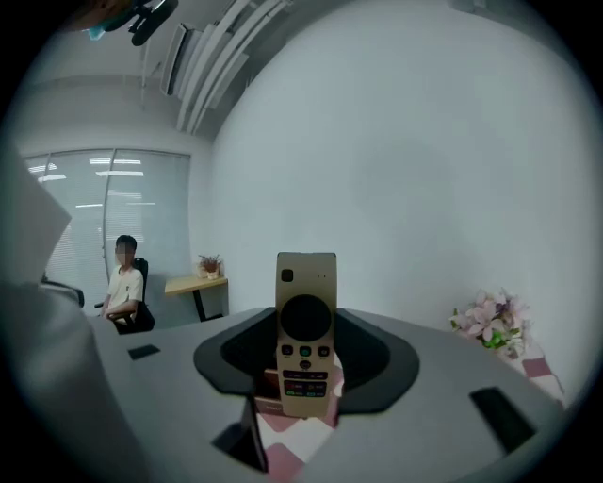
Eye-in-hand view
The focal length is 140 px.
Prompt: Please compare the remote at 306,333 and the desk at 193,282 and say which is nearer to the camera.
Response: Out of the remote at 306,333 and the desk at 193,282, closest to the camera is the remote.

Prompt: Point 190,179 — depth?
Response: The camera sees point 190,179 at a depth of 1504 millimeters.

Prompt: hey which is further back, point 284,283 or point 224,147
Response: Of point 284,283 and point 224,147, the one with the larger depth is point 224,147.

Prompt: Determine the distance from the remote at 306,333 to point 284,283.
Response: Measured point to point, the remote at 306,333 and point 284,283 are 43 millimeters apart.

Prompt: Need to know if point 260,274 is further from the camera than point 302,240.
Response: yes

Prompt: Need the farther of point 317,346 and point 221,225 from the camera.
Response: Of point 317,346 and point 221,225, the camera is farther from point 221,225.

